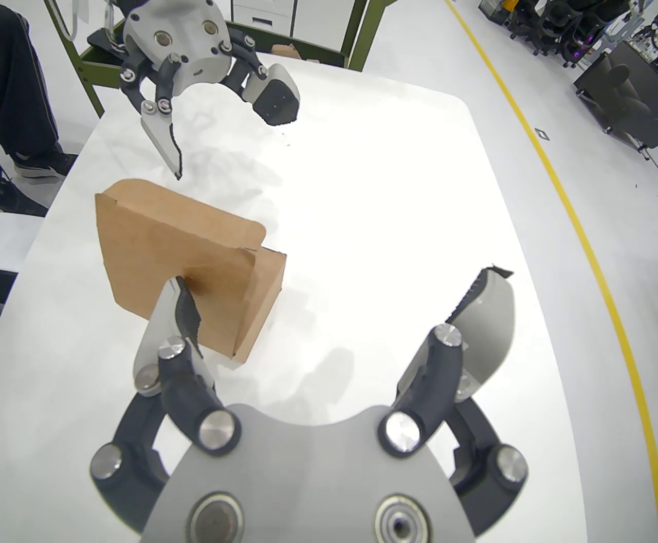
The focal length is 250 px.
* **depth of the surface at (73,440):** 0.182 metres
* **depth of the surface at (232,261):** 0.116 metres
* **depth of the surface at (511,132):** 1.743 metres
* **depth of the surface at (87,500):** 0.169 metres
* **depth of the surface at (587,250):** 1.394 metres
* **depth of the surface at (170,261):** 0.122 metres
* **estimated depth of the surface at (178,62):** 0.172 metres
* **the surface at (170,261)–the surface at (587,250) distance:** 2.135 metres
